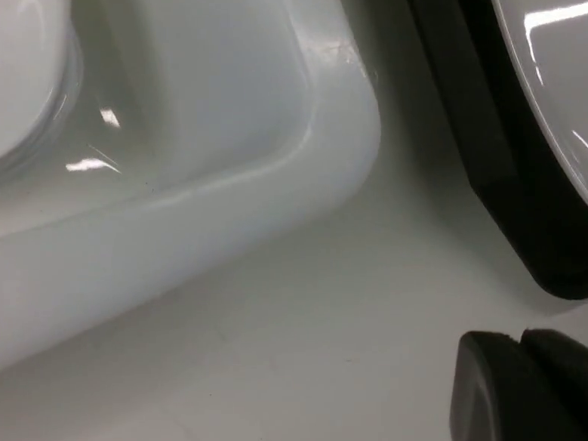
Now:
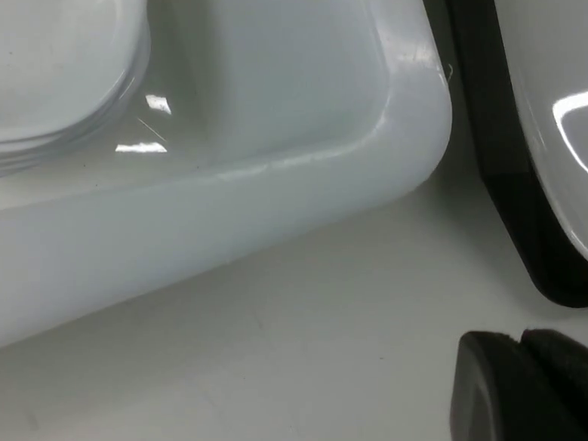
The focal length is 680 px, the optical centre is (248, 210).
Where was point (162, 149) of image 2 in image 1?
[110, 167]
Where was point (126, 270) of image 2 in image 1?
[47, 316]
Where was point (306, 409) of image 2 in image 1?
[278, 418]
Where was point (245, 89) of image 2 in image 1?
[184, 100]
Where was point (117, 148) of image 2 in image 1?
[66, 167]
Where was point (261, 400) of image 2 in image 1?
[231, 413]
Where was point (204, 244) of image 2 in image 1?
[129, 280]
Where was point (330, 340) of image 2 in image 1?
[298, 345]
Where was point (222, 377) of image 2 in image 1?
[189, 394]
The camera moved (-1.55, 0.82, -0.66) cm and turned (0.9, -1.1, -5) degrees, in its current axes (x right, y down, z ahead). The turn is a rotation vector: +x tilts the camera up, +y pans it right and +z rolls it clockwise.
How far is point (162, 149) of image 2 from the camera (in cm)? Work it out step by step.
In image 1: (110, 167)
Lens distortion: small
With the camera's turn undone = (110, 167) rotated by (-0.9, 1.1, 5) degrees = (127, 167)
Parallax in x = 127 - 162 = -35 px
Pixels from centre = 127 - 248 = -121 px
Depth = (focal length * move right - pixels from centre * move ahead) / parallax = (680 * (-1.55) - (-121) * (-0.66)) / (-35) = (-1054 - 79.86) / (-35) = -1133.86 / (-35) = 32.4 cm
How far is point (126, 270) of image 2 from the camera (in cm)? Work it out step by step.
In image 1: (47, 316)
Lens distortion: small
With the camera's turn undone = (47, 316) rotated by (-0.9, 1.1, 5) degrees = (52, 309)
Parallax in x = 52 - 126 = -74 px
Pixels from centre = 52 - 248 = -196 px
Depth = (focal length * move right - pixels from centre * move ahead) / parallax = (680 * (-1.55) - (-196) * (-0.66)) / (-74) = (-1054 - 129.36) / (-74) = -1183.36 / (-74) = 16.0 cm
